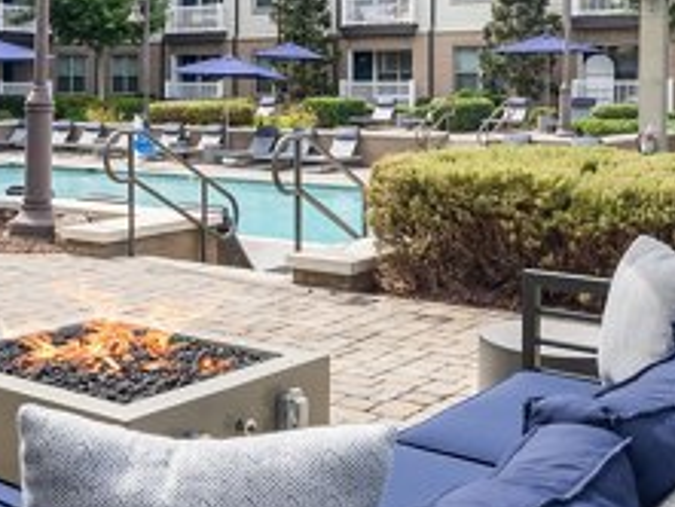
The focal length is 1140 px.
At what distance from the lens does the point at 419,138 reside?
2226 centimetres

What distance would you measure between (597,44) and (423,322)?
1014 inches

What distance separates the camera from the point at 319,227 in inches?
615

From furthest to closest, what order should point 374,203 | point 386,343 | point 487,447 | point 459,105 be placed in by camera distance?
point 459,105 → point 374,203 → point 386,343 → point 487,447

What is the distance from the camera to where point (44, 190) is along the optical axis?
10.9 m

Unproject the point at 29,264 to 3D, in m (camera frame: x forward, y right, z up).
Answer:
(9.49, -2.60, -0.11)

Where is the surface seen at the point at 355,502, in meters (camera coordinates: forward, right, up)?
(1.91, 0.02, -0.39)

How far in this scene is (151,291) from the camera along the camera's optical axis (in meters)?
8.38

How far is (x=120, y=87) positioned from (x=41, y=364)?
120 ft

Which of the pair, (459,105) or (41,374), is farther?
(459,105)

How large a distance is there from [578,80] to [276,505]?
3143cm

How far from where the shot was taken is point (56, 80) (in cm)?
3838

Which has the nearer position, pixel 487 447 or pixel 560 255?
pixel 487 447

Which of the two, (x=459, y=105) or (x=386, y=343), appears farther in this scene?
(x=459, y=105)

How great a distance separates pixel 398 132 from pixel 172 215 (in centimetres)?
1242

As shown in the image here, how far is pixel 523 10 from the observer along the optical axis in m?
30.9

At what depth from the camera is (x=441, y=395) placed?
598 centimetres

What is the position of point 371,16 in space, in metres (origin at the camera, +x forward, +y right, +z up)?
(34.74, 1.01, 7.16)

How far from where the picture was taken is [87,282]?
8.68 m

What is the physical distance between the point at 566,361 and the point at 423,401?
1.12 metres

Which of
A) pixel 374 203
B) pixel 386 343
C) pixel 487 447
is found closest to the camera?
pixel 487 447

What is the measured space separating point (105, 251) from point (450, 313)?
3.47 metres

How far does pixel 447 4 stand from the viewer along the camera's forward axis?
33830 mm
